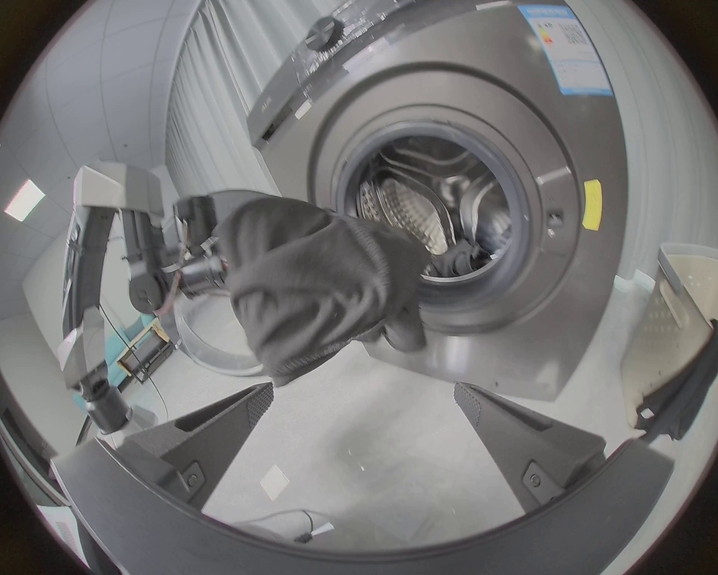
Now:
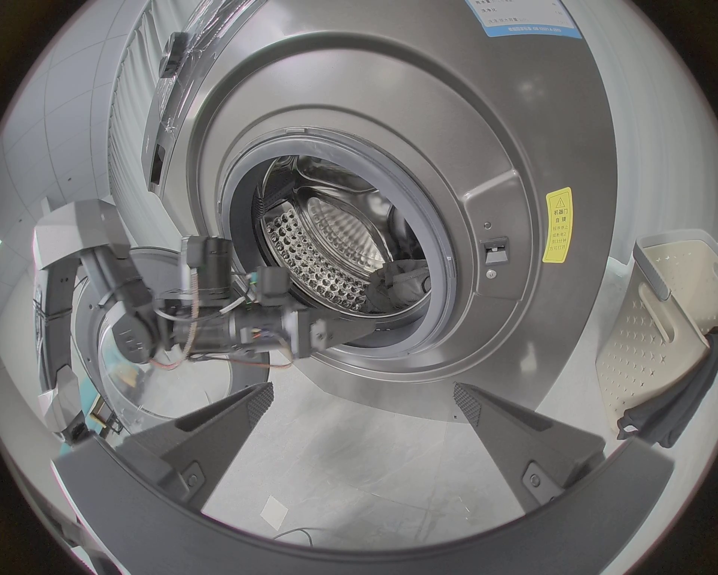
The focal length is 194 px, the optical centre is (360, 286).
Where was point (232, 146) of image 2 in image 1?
[373, 117]
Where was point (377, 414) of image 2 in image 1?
[419, 383]
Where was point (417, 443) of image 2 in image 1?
[454, 412]
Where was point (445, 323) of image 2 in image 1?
[514, 274]
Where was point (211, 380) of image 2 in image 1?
hidden
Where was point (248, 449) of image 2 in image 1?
[282, 404]
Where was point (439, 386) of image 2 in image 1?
[493, 344]
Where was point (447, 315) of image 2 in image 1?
[517, 265]
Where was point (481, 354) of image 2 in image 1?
[536, 306]
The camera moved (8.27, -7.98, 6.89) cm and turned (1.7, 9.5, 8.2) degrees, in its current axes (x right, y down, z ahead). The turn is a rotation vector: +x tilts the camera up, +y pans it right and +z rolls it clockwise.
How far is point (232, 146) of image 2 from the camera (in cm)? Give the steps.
Match in image 1: (373, 117)
Lens distortion: too large to triangulate
Estimated depth: about 15.4 cm
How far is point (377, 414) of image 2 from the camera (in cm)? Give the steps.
Match in image 1: (419, 383)
Lens distortion: too large to triangulate
Estimated depth: about 50.7 cm
